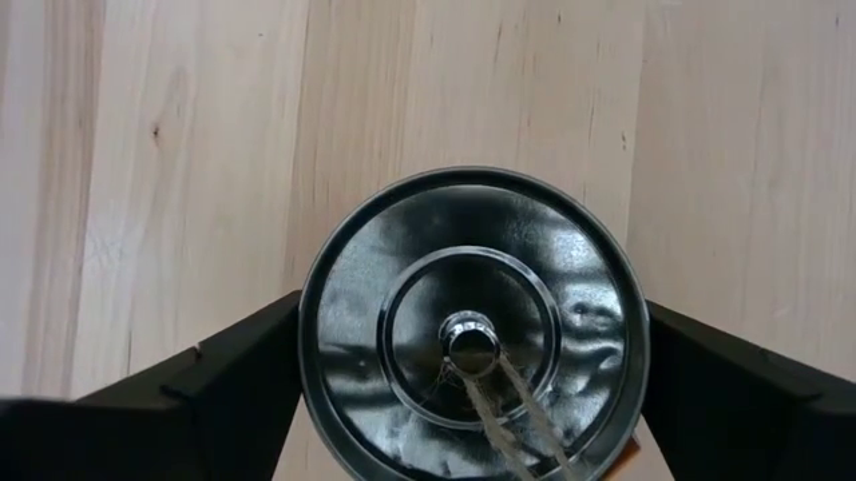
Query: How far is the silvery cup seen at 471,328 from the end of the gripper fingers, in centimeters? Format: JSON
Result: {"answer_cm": 2.2}
